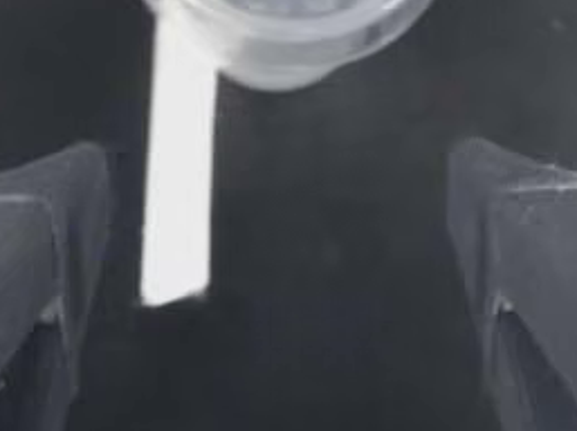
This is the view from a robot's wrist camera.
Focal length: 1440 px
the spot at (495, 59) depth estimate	22 cm
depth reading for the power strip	power strip not visible
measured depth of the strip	21 cm
